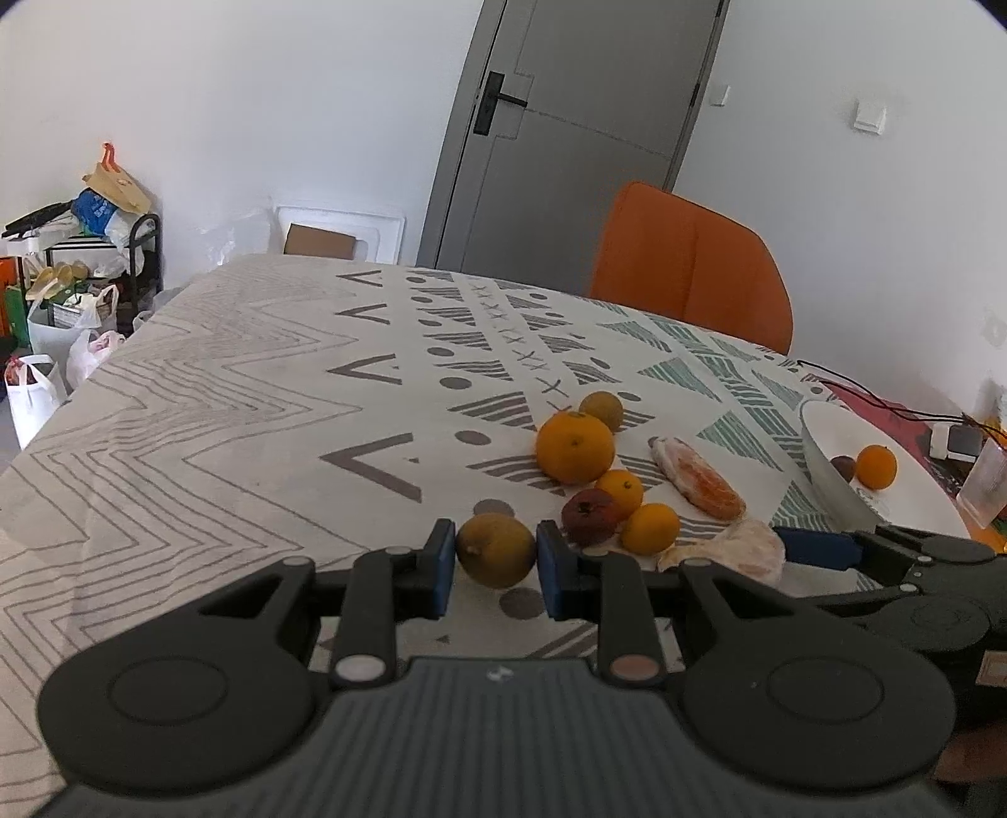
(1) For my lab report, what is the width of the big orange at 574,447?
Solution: 1.5 in.
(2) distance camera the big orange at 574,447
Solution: 8.4 in.
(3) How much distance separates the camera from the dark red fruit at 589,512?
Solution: 7.6 in.
